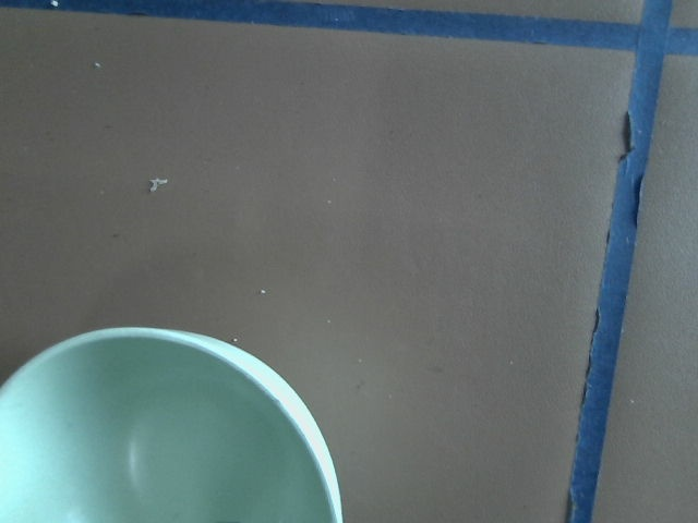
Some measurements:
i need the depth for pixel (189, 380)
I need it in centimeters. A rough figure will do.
The scene depth at pixel (189, 380) is 20 cm.

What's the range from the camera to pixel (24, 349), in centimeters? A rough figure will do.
From the look of it, pixel (24, 349) is 23 cm from the camera.

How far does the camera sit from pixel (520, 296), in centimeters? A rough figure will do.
Measured from the camera, pixel (520, 296) is 20 cm away.

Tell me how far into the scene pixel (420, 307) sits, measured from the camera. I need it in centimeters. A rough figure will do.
Seen from the camera, pixel (420, 307) lies at a depth of 20 cm.

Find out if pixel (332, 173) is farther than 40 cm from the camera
no

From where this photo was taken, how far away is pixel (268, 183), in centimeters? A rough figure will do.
The distance between the lens and pixel (268, 183) is 21 cm.

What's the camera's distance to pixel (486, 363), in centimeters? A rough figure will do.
The image puts pixel (486, 363) at a depth of 20 cm.

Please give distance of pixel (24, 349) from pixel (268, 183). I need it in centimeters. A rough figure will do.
The distance separating pixel (24, 349) and pixel (268, 183) is roughly 14 cm.

